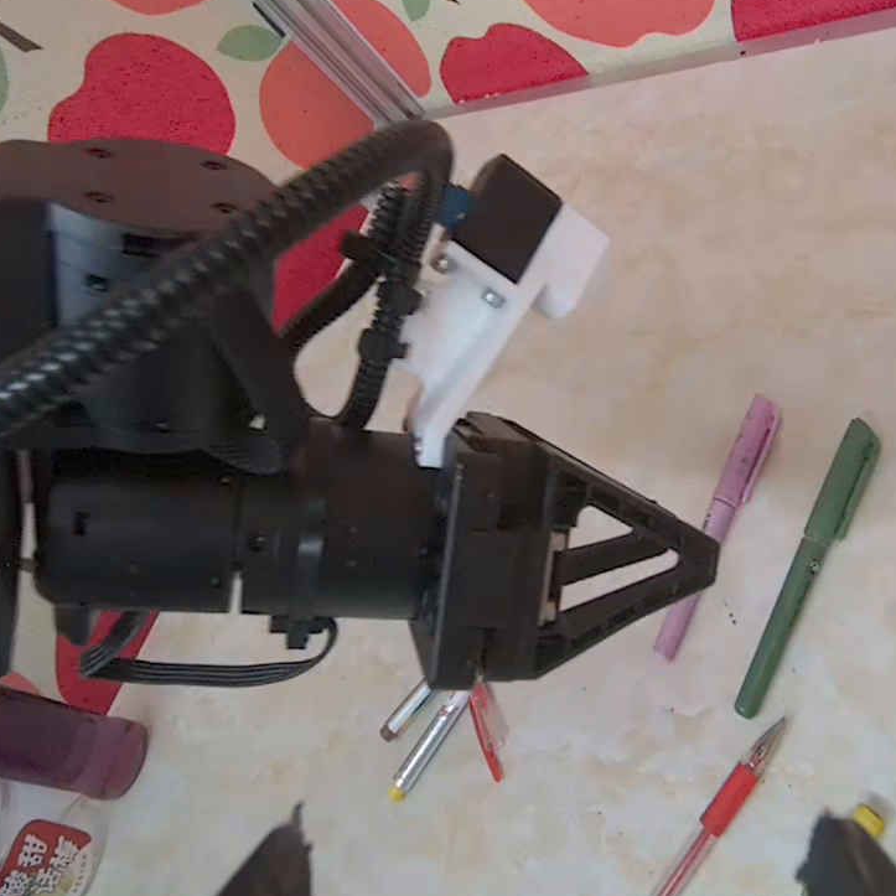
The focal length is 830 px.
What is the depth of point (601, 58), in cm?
71.4
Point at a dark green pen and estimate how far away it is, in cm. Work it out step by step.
Pixel: (856, 455)
Edges: (741, 714), (869, 428)
Apparent span = sqrt((869 - 741)**2 + (714 - 428)**2) = 313 px
True span ~ 13.6 cm
Distance from the camera = focal length * true span / apparent span = 830 * 13.6 / 313 = 36.1 cm
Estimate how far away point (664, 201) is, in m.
0.569
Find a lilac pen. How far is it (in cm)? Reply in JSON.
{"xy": [757, 435], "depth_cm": 42.7}
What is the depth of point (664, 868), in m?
0.364
